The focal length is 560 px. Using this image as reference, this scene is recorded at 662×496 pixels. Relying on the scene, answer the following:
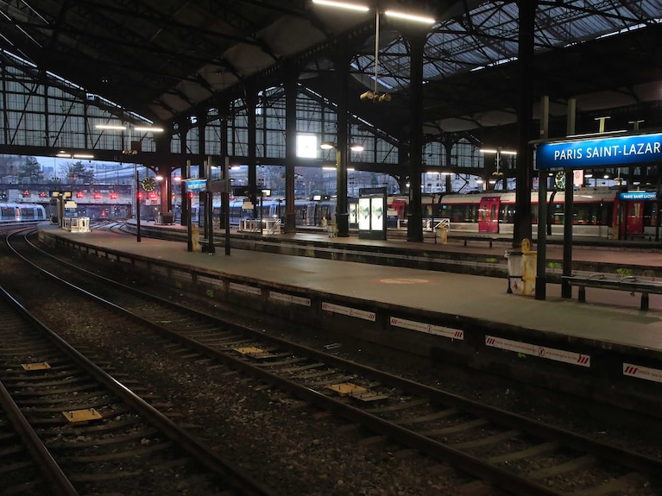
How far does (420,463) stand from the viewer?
4.90 m

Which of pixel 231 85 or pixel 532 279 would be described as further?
pixel 231 85

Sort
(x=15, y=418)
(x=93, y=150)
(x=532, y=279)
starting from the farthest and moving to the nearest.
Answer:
(x=93, y=150) → (x=532, y=279) → (x=15, y=418)

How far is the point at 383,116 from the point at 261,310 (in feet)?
139

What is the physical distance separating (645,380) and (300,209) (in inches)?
1867

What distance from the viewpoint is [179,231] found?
39038 millimetres

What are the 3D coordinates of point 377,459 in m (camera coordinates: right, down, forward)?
(0.42, 1.91, 5.02)

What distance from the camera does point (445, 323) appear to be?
26.3 ft

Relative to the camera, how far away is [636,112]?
36214 millimetres

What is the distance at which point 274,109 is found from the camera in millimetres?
52800

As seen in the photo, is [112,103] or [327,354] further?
[112,103]

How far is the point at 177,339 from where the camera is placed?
32.3 feet

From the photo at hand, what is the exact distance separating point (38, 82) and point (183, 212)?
15.1 m

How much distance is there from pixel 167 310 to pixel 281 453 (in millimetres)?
8635

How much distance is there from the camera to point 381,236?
2675 centimetres

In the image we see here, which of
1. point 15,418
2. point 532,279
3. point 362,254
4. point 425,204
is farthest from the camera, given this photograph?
point 425,204

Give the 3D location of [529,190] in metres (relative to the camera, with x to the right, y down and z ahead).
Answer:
(7.23, -2.10, 20.10)

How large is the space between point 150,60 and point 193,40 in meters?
6.91

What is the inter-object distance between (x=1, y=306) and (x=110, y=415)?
367 inches

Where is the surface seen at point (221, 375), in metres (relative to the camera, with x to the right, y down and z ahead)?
(-1.54, 1.80, 7.90)

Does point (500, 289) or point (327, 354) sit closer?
point (327, 354)

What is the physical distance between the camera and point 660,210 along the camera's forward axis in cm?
2466

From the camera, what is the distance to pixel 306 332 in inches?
427
